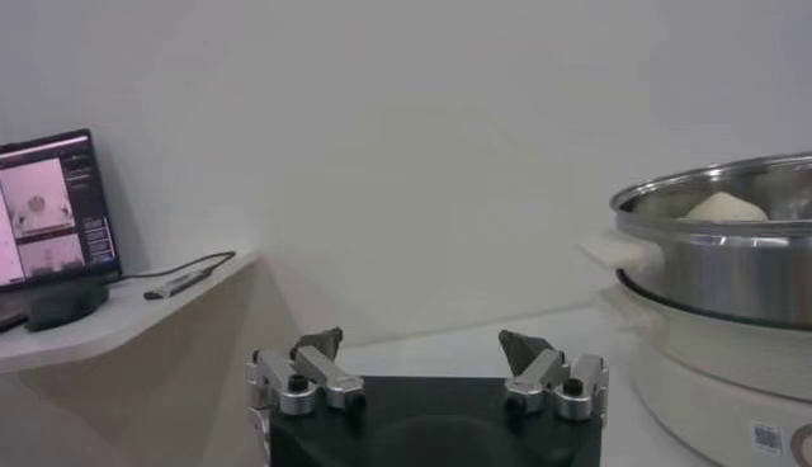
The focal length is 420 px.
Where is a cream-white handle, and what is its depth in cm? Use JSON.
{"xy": [622, 251], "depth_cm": 36.0}
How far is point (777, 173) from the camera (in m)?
0.447
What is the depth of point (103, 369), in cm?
80.0
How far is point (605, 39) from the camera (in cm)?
61.1
